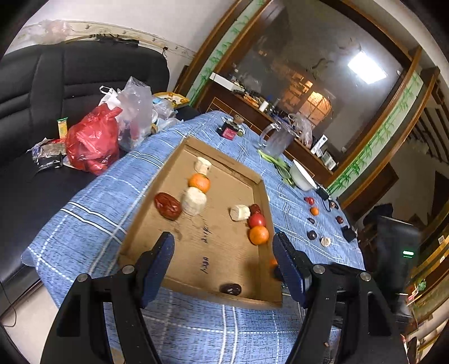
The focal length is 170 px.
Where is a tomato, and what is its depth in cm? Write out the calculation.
Position in the image: (257, 220)
Edges: (247, 221), (264, 219)
Span in the image = √((264 − 247)² + (221 − 219)²) = 17 px
True span ≈ 3.2 cm
Distance from the camera = focal length × true span / span in the image = 170 × 3.2 / 17 = 32.0 cm
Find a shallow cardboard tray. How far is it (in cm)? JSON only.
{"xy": [222, 179], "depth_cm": 37.7}
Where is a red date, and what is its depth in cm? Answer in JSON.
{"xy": [167, 206], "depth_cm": 21.7}
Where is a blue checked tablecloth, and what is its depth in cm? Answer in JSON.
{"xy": [118, 196], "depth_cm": 19.7}
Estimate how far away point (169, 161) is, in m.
0.270
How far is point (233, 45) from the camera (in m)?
1.010
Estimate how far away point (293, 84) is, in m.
1.105
